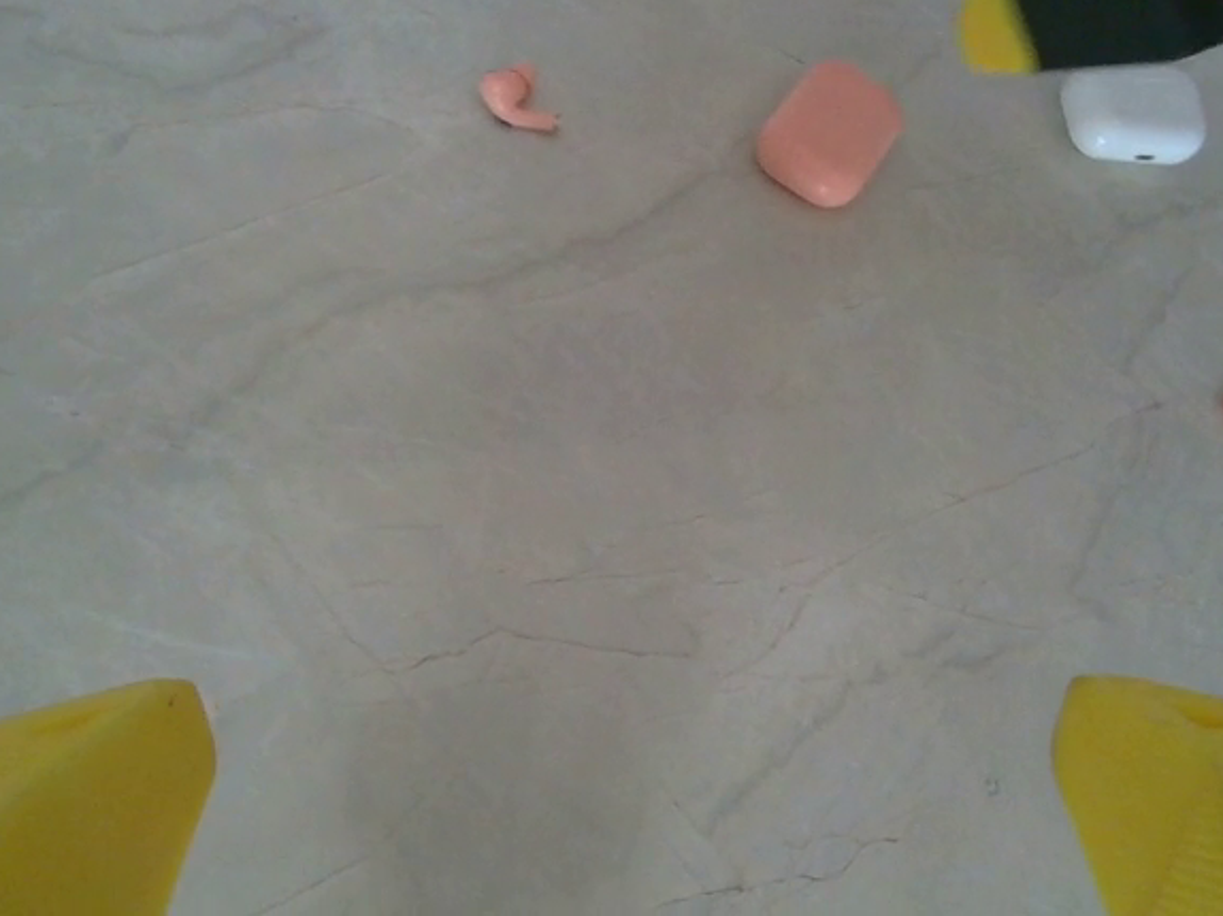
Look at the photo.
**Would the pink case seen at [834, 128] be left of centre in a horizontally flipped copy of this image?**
yes

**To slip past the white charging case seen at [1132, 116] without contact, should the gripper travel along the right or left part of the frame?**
left

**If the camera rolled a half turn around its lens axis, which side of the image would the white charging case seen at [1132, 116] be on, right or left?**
left

